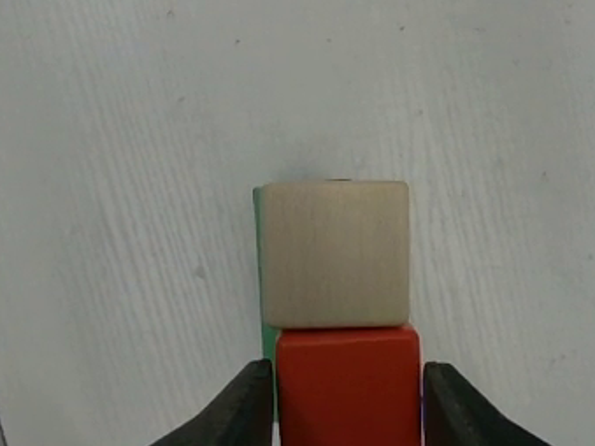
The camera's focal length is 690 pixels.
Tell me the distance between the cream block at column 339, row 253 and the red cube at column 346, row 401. Approximately 3.0 centimeters.
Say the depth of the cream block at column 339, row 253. Approximately 14.1 centimeters.
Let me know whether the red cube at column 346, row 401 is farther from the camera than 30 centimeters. No.
